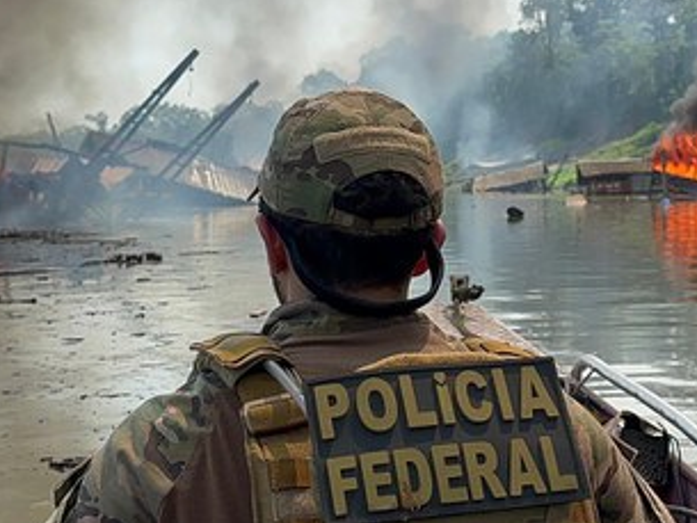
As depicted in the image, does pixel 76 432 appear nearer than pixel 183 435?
No

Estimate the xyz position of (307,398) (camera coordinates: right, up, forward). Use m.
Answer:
(-0.06, -0.20, 1.79)

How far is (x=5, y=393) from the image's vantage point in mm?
13097

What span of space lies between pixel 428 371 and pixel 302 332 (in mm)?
247

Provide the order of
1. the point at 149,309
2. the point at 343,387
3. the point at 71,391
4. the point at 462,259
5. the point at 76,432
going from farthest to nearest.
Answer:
the point at 462,259 → the point at 149,309 → the point at 71,391 → the point at 76,432 → the point at 343,387

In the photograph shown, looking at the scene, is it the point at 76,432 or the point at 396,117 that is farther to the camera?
the point at 76,432

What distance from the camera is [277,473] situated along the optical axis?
1.79m

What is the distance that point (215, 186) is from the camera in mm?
70650

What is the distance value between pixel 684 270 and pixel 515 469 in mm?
22536

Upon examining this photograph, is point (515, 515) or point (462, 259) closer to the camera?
point (515, 515)

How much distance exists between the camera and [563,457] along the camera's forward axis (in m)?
1.86

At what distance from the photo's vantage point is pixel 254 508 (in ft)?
5.91

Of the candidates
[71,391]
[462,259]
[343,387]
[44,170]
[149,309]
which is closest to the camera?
[343,387]

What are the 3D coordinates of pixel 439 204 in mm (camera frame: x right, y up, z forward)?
(159, 99, 2069)

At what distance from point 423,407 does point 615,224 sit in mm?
39733

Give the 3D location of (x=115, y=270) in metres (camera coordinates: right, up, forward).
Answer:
(-5.36, -0.21, 27.96)

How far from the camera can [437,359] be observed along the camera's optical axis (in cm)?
188

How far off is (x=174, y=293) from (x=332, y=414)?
69.2ft

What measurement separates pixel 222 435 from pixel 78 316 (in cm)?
1817

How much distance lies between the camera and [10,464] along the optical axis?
1008 cm

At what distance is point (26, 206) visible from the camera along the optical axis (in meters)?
52.8

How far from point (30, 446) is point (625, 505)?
927cm

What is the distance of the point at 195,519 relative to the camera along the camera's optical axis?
1.83 metres
